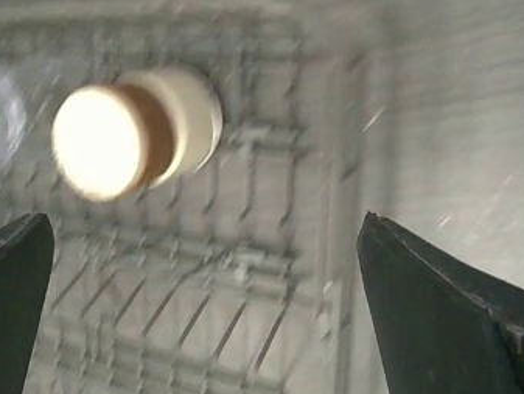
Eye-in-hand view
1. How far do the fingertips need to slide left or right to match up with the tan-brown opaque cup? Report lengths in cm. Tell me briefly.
4.5cm left, approximately.
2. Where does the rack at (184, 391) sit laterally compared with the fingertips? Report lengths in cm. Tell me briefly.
Roughly 1.9cm left for the rack.
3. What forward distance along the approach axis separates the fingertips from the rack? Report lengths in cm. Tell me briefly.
About 7.7cm.
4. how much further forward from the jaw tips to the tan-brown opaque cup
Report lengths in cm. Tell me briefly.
Approximately 14.9cm.
